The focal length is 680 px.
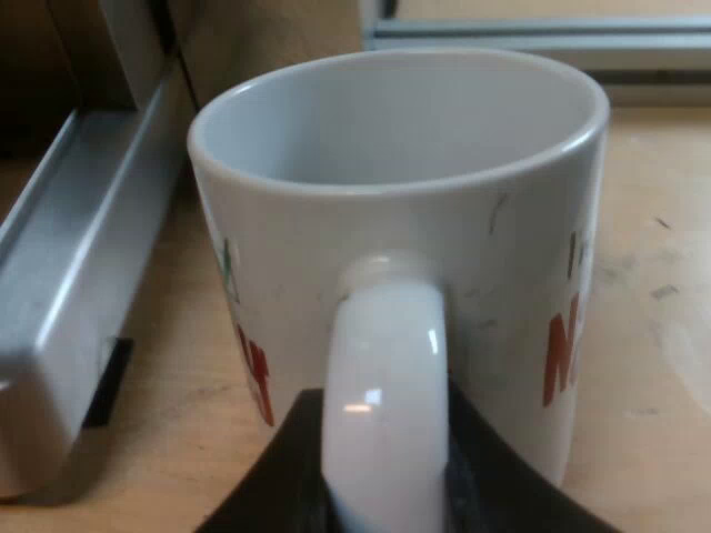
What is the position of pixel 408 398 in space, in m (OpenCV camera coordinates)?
(0.006, 0.015, 0.088)

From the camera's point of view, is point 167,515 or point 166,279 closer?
point 167,515

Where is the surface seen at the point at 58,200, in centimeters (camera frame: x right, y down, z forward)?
(-10.1, -2.6, 22.5)

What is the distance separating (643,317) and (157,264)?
0.190 metres

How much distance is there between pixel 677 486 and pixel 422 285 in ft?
0.457

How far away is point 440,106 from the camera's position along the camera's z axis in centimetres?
16.3

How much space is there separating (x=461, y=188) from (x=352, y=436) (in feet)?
0.143

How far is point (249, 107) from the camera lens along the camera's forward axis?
0.155 m

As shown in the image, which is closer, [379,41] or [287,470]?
[287,470]

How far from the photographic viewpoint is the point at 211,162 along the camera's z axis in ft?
0.402

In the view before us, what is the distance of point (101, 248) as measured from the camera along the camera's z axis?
8.61 inches

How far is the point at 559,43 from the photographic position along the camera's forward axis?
31.6cm

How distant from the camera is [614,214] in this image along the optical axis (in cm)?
28.4

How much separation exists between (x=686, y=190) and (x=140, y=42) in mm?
230

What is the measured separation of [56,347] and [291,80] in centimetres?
10.2

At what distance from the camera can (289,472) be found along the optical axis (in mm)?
79

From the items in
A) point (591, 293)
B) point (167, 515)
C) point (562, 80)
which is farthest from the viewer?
point (591, 293)

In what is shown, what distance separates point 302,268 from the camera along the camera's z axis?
0.371 ft

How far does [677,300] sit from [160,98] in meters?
0.212

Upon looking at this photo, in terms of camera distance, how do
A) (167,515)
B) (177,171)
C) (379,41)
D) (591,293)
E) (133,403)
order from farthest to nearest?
(379,41) > (177,171) > (591,293) > (133,403) > (167,515)

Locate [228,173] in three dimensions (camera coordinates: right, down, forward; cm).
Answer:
(-2.4, -1.8, 11.7)

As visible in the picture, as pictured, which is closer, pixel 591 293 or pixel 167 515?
pixel 167 515

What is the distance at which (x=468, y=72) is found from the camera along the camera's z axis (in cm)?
16.0
